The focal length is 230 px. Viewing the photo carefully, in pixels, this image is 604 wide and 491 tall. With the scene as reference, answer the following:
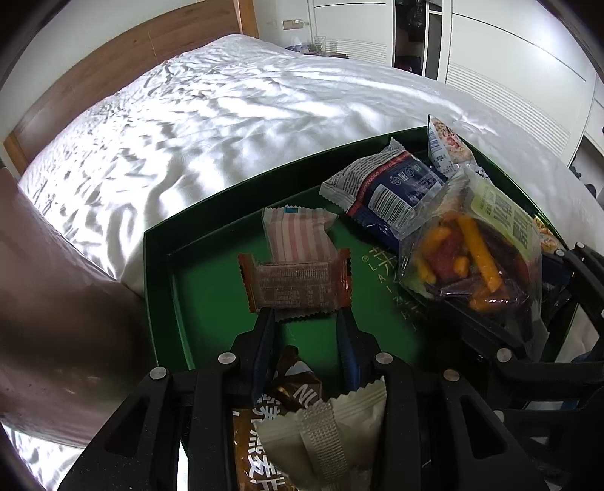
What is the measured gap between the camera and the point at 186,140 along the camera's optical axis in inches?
9.94

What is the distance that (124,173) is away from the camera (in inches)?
9.26

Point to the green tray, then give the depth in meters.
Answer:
(211, 287), 0.146 meters

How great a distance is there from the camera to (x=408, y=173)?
0.140m

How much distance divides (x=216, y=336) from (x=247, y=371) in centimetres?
6.3

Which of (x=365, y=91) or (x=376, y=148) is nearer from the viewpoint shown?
(x=376, y=148)

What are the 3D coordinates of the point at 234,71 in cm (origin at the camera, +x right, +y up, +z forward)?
(-21.9, 59.2, 55.0)

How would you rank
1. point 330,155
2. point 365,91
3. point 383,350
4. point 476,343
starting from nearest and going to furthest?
point 476,343, point 383,350, point 330,155, point 365,91

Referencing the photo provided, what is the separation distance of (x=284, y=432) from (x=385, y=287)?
0.104m

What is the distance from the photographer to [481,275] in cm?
8.1

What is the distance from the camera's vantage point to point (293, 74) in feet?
1.258

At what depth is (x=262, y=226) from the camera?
0.546 feet

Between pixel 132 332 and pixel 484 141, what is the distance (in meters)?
0.398

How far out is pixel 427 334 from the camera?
4.56 inches

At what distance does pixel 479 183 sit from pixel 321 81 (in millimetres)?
381

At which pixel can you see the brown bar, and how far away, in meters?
[295, 285], 0.123 meters

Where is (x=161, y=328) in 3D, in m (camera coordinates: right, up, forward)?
(-0.083, -0.043, 0.112)

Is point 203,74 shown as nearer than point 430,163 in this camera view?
No

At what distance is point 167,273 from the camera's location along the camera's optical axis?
152mm
